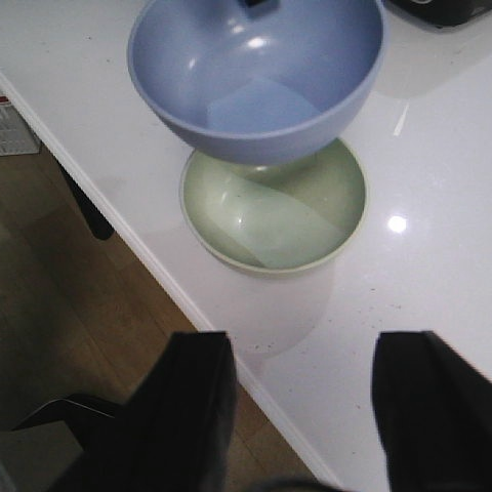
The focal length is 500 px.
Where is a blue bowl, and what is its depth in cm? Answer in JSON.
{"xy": [259, 84], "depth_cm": 33.3}
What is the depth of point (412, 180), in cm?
43.7
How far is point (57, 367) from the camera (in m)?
1.112
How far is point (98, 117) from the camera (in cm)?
45.0
